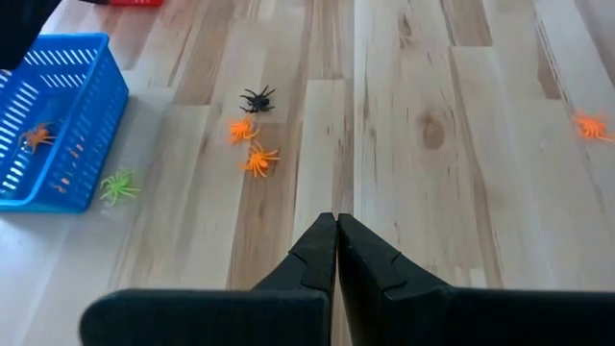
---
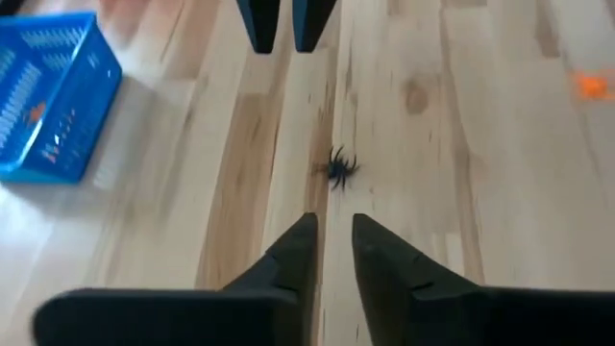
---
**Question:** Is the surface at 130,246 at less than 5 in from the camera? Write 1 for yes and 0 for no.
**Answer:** 0

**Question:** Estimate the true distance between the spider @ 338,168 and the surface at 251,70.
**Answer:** 5.2 in

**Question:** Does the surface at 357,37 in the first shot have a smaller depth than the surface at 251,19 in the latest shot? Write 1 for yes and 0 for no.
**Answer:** 0

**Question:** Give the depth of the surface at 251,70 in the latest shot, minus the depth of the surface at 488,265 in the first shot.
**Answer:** 3.0 in

